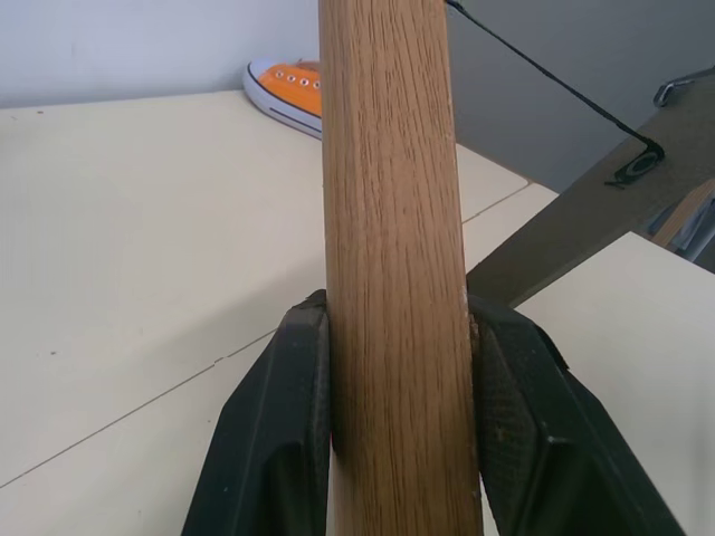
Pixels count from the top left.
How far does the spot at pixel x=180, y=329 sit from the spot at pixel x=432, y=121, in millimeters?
223 mm
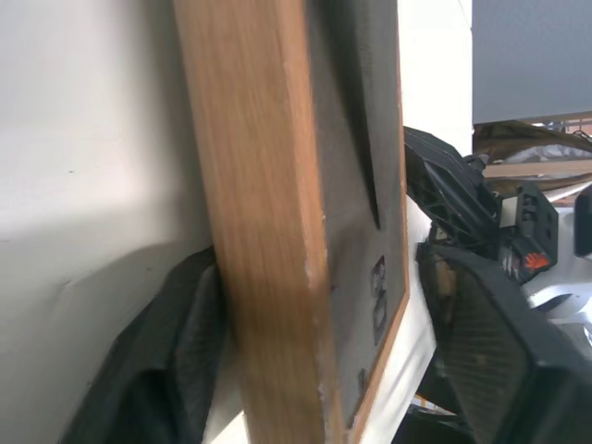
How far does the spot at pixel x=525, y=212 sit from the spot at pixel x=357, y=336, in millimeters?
129 mm
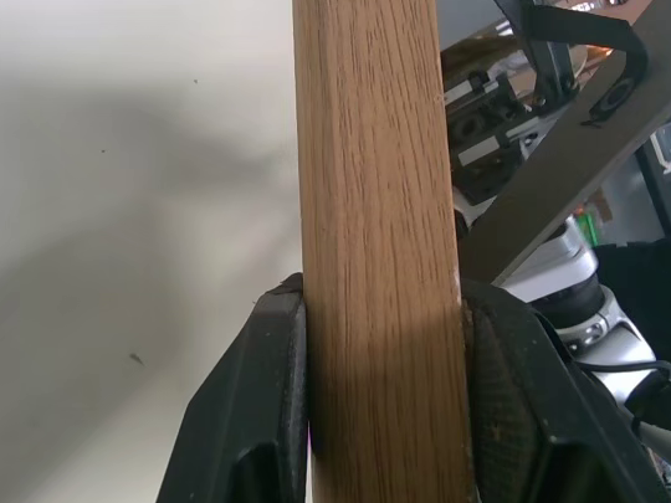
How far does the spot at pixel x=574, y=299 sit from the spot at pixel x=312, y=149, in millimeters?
261 mm
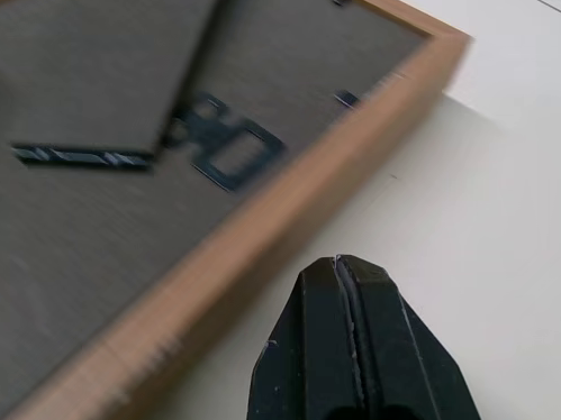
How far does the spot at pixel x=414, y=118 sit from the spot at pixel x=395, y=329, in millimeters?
98 mm
